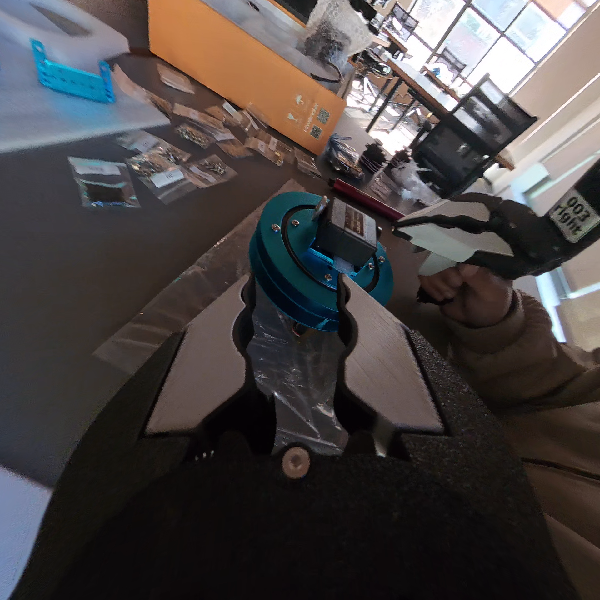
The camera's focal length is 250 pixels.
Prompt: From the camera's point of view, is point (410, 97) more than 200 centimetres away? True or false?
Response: True.

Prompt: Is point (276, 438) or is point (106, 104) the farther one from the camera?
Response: Point (106, 104).

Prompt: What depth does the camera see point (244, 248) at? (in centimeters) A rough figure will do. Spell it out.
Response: Twenty-five centimetres.

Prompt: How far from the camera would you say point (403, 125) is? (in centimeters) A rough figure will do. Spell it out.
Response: Four hundred fourteen centimetres.

